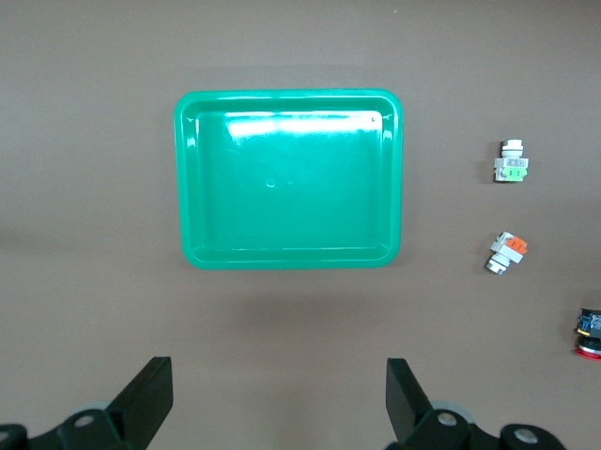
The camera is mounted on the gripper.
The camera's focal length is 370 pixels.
### The green-faced — depth? A rough figure will do.
I'd say 537 millimeters.

### How much is the width of the green tray? A rough figure will do.
Just about 330 millimeters.

### Please report the distance between the lens and the green tray. A rough figure will do.
Roughly 564 millimeters from the viewpoint.

### Could you tell me how far apart the green tray at (287, 178) and the green-faced at (512, 164) really are? A rough figure will do.
Straight line: 336 millimeters.

